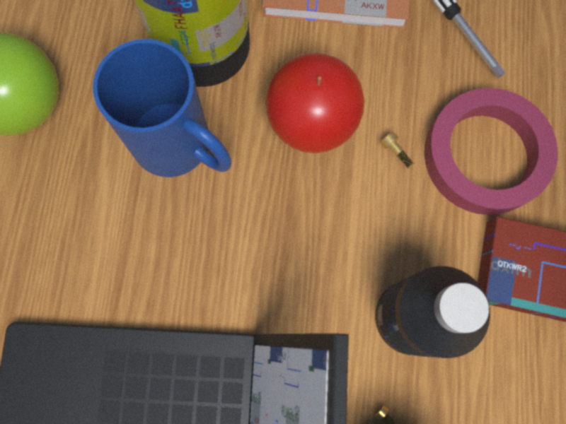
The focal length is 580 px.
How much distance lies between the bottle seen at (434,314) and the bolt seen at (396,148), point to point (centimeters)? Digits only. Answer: 18.2
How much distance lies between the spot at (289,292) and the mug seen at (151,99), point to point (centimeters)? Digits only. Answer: 20.4
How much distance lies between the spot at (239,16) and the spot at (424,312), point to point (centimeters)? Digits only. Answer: 26.4
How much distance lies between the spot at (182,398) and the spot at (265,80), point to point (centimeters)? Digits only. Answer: 28.4
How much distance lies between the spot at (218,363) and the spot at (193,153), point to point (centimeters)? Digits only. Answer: 17.2
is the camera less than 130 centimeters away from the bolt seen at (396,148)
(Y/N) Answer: Y.
